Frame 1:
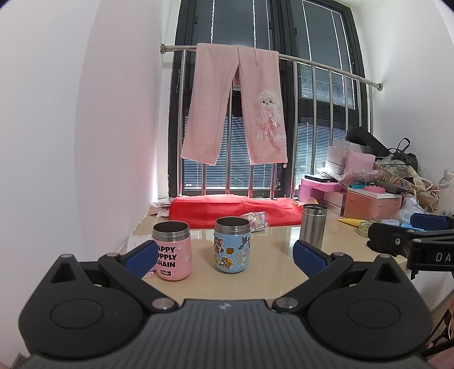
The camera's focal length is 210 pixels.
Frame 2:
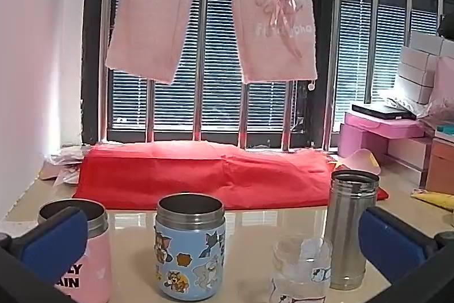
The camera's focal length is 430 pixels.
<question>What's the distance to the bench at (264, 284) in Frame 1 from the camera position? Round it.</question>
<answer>That's 41 centimetres.</answer>
